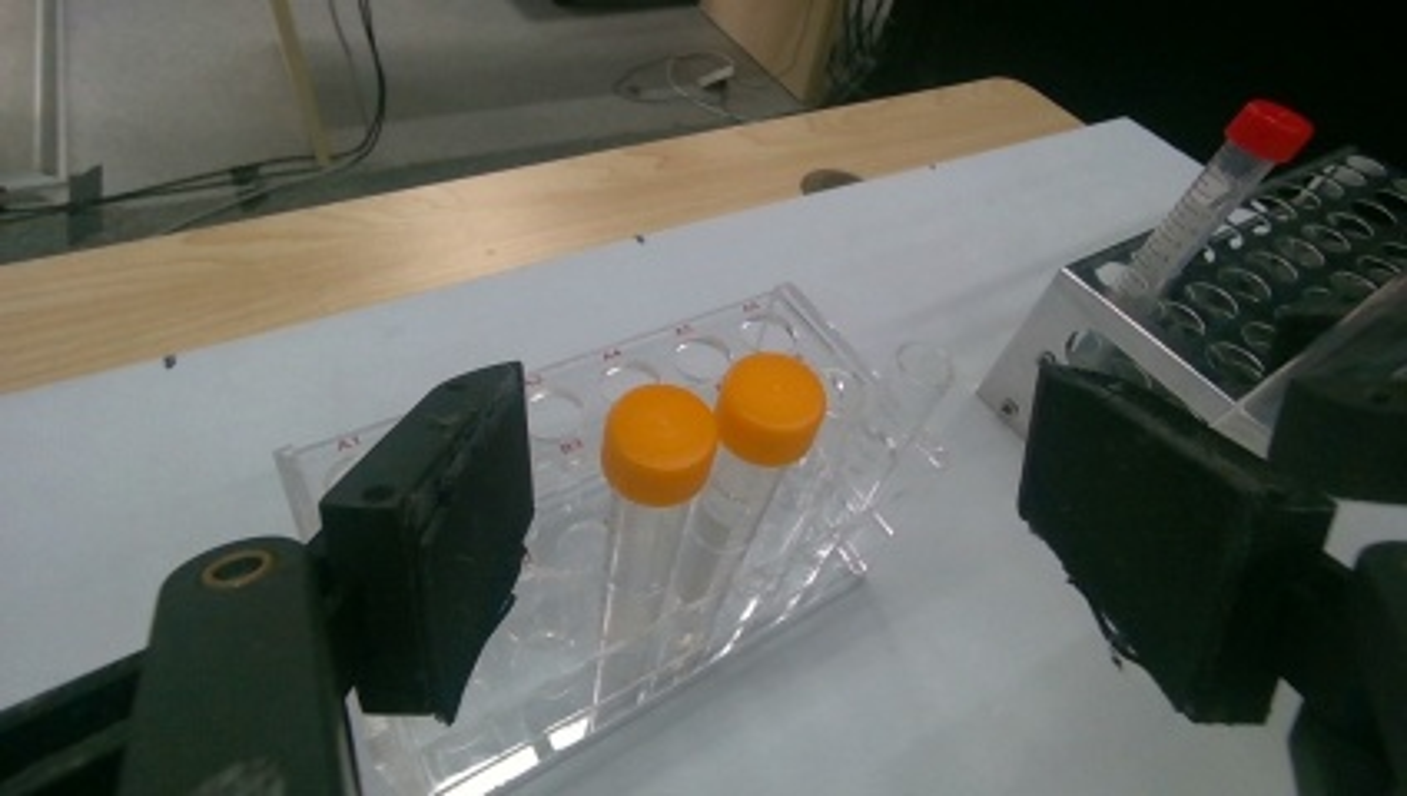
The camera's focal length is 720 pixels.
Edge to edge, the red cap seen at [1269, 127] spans 2.2 centimeters.
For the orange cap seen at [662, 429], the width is 2.0 centimeters.
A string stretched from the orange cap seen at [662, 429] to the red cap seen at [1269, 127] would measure 23.1 centimeters.
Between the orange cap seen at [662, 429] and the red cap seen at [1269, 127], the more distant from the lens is the red cap.
